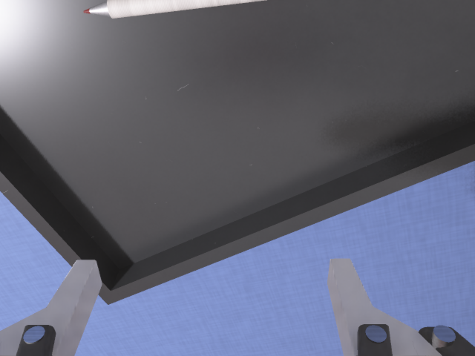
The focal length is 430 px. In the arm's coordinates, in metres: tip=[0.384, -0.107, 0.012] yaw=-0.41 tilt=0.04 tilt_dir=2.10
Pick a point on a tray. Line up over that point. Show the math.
Tray: pixel (223, 122)
Going straight down, the gripper lands at: (231, 140)
Gap right in the picture: about -0.004 m
Gap up in the picture: about 0.008 m
Picture right, in the arm's axes = (cos(yaw), sin(yaw)) = (cos(-0.41), sin(-0.41)) = (0.917, -0.399)
Picture up, in the arm's axes = (-sin(yaw), cos(yaw)) = (0.399, 0.917)
Move = gap right * picture right + gap up * picture up = -0.004 * (0.917, -0.399) + 0.008 * (0.399, 0.917) = (0.000, 0.009) m
Target = tip + move = (0.384, -0.107) + (0.000, 0.009) = (0.384, -0.098) m
Length of the move = sqrt(0.000^2 + 0.009^2) = 0.009 m
Lined up already (within 0.02 m)? 0.009 < 0.02, so yes
